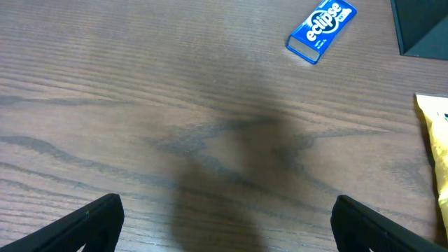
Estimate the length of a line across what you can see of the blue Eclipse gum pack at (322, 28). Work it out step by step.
True size ≈ 3.5 cm
Opposite edges: (308, 17), (334, 38)
Size in pixels = √((334 − 308)² + (38 − 17)²) = 33 px
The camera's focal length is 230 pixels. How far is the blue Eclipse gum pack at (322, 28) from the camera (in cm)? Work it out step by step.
Distance = focal length × true size / size in pixels = 230 × 3.5 / 33 = 24.4 cm
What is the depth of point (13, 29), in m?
0.258
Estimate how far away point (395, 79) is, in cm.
23.5
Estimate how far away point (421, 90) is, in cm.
23.0
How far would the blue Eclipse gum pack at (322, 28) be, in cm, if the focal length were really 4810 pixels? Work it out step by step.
Distance = focal length × true size / size in pixels = 4810 × 3.5 / 33 = 510.2 cm
